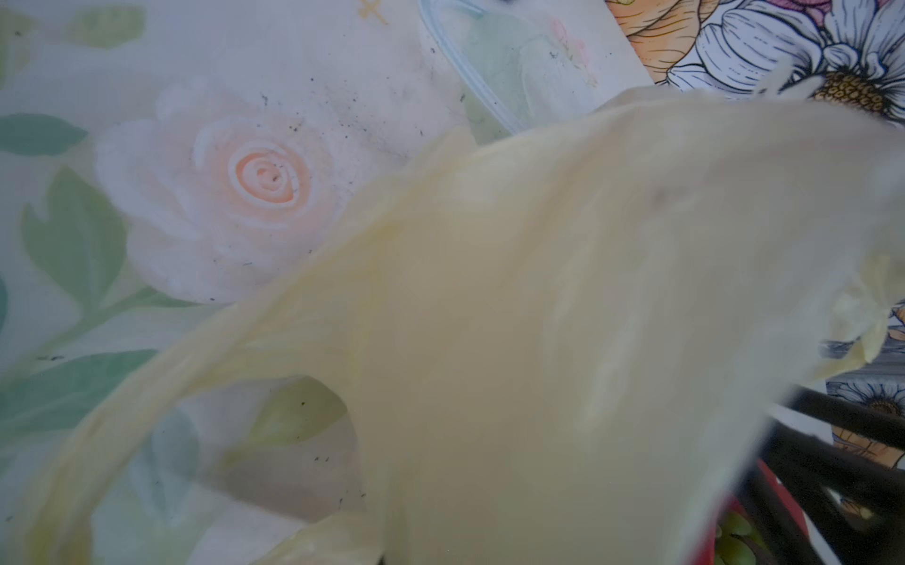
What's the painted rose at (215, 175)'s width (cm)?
9 cm.
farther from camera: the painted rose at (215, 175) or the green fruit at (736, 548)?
The green fruit.
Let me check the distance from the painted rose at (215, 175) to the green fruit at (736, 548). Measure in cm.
36 cm.
